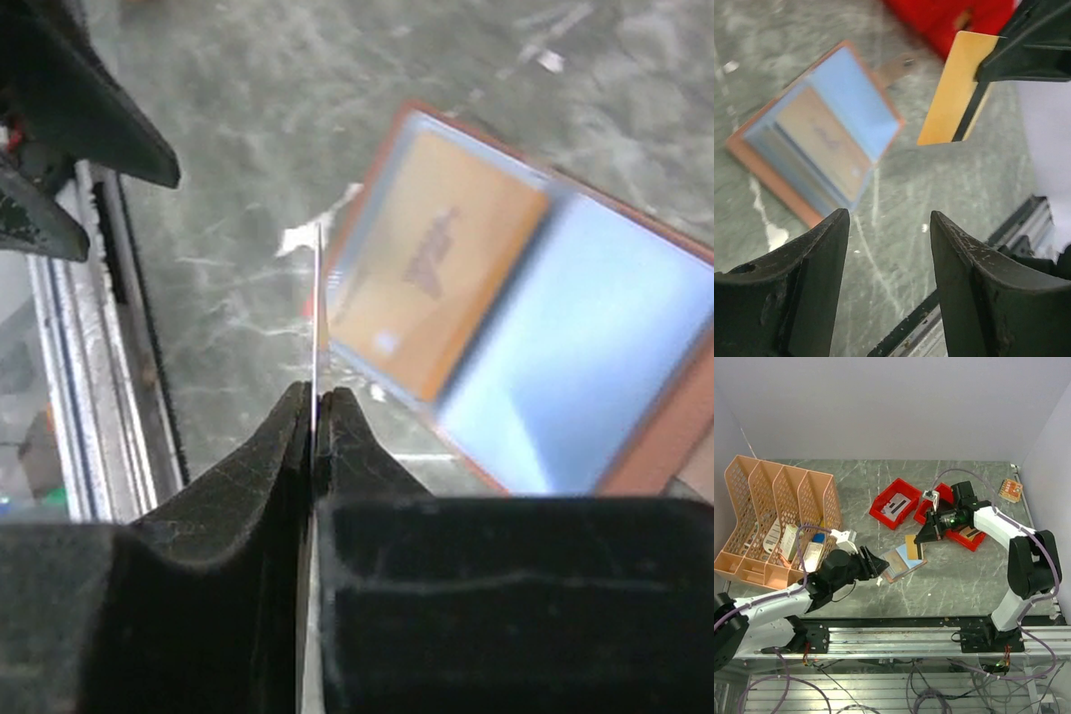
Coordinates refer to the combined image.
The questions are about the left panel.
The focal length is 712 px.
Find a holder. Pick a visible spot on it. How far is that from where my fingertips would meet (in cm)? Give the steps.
Where the fingertips would meet: at (334, 390), depth: about 14.9 cm
Holder: at (552, 325), depth: about 23.2 cm
Forward = object depth - fingertip depth = 23.2 - 14.9 = 8.3 cm
Right of the fingertips: about 7.0 cm
Down from the fingertips: about -1.2 cm
Straight-line distance = sqrt(forward^2 + right^2 + down^2) = sqrt(8.3^2 + 7.0^2 + (-1.2)^2) = 10.9 cm
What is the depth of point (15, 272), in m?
0.543
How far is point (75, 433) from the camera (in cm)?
44.7
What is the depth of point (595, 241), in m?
0.225
